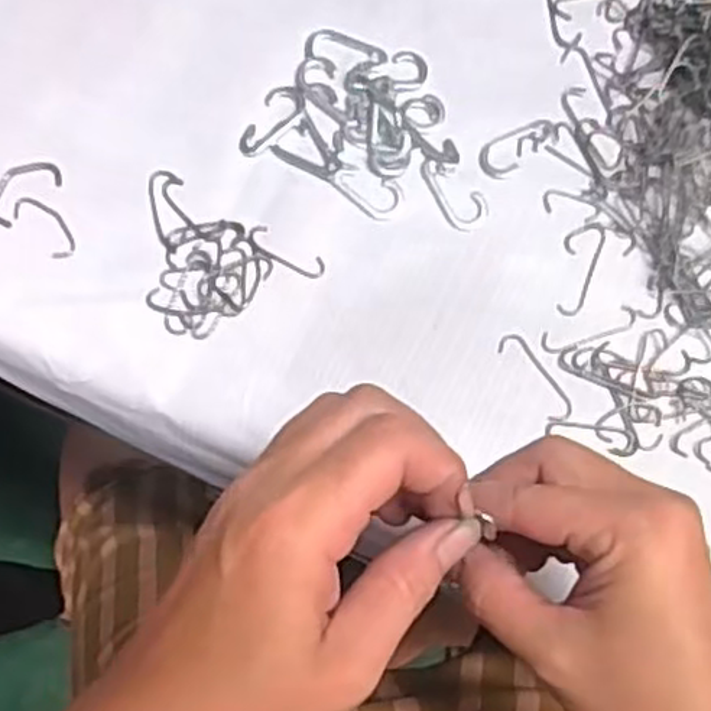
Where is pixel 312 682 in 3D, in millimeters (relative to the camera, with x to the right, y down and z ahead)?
(-11, 87, 244)

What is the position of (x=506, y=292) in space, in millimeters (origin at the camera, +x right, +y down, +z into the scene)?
(66, -27, 416)

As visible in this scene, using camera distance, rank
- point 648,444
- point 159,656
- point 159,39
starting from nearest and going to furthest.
point 159,656 < point 648,444 < point 159,39

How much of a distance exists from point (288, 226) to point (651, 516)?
8.55 inches

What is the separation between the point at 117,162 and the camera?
16.80 inches

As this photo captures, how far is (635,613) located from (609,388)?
16.0 cm

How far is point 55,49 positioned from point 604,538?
12.82 inches

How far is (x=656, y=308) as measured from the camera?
41.3 cm

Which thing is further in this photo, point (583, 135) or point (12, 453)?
point (12, 453)

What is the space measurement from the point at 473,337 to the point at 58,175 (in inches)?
7.53

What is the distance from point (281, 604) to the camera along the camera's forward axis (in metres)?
0.242

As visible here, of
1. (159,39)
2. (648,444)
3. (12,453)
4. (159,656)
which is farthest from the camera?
(12,453)

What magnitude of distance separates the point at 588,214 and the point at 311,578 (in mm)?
245

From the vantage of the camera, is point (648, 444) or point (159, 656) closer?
point (159, 656)

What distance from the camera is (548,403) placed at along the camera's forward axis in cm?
40.3

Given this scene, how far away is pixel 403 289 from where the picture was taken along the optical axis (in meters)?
0.416

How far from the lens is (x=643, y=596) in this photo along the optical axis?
0.850 ft

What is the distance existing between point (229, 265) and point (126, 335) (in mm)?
53

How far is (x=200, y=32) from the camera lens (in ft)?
1.456

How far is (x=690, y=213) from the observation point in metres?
0.422

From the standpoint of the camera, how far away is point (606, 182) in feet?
1.404

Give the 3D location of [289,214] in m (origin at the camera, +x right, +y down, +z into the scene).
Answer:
(-0.028, -0.060, 0.422)

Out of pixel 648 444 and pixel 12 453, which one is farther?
pixel 12 453
